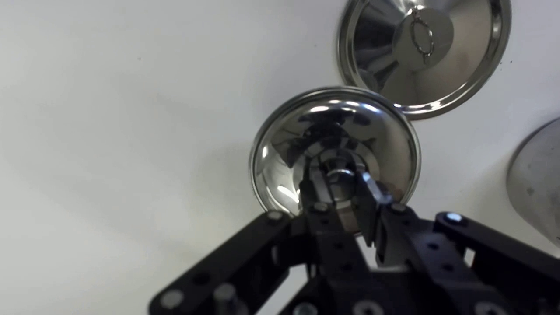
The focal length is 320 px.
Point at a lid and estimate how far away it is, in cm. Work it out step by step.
Location: (422, 47)
Endpoints: (338, 59), (499, 59)
Span in the image = 499 - 338 = 161 px
Physical span ≈ 9.7 cm
Distance = focal length × physical span / span in the image = 320 × 9.7 / 161 = 19.3 cm
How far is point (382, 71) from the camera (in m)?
0.203
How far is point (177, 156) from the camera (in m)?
0.232
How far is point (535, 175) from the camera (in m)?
0.198
